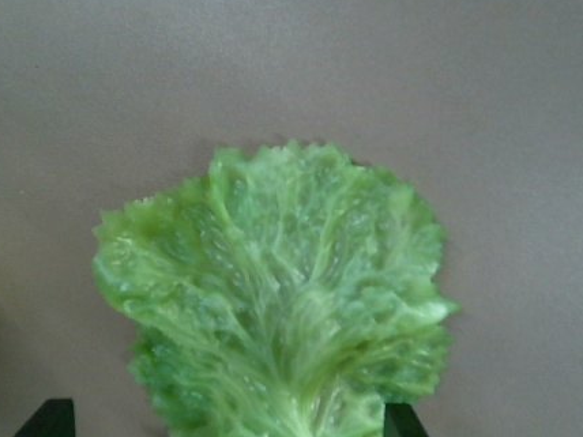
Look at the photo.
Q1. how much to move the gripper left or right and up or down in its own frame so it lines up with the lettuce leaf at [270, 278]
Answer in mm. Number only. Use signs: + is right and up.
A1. [11, 41]

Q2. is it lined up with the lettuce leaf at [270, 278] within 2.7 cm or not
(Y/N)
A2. N.

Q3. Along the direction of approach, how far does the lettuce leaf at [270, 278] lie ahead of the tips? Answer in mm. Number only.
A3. 10

